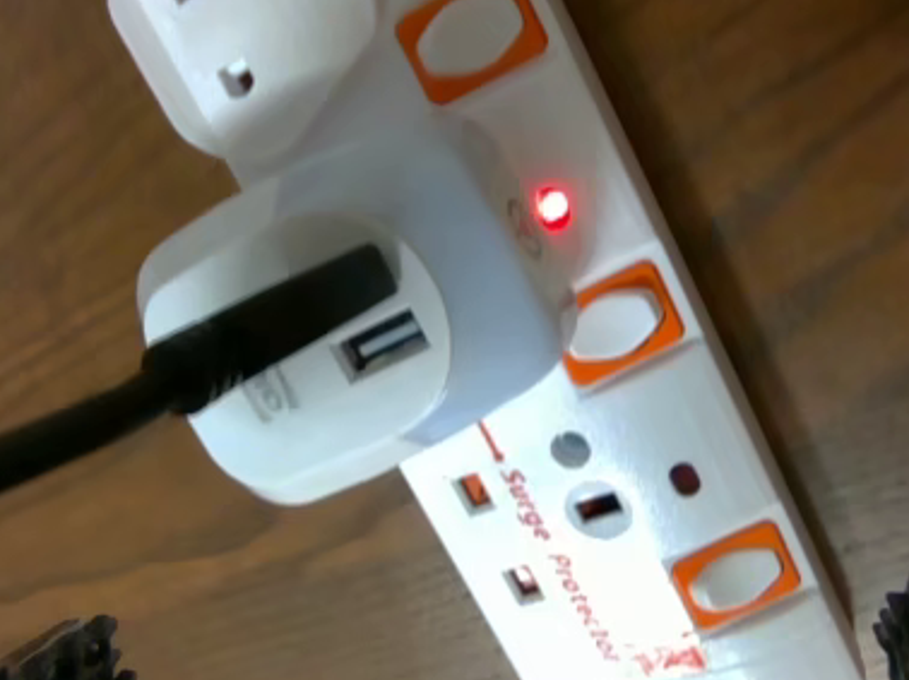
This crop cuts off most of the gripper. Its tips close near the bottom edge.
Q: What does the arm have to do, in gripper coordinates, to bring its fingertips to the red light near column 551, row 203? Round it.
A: 1 centimetre right / 4 centimetres up / 6 centimetres forward.
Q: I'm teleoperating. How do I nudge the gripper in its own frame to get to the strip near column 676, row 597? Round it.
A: Measured from the fingertips in gripper coordinates, the strip near column 676, row 597 lies 4 centimetres right, 3 centimetres down and 5 centimetres forward.
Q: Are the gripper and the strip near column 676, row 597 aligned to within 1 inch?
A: Nope.
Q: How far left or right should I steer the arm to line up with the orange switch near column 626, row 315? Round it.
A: 3 centimetres right.
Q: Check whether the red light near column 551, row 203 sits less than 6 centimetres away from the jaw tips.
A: Nope.
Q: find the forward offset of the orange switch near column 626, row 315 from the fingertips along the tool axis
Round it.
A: 6 centimetres.
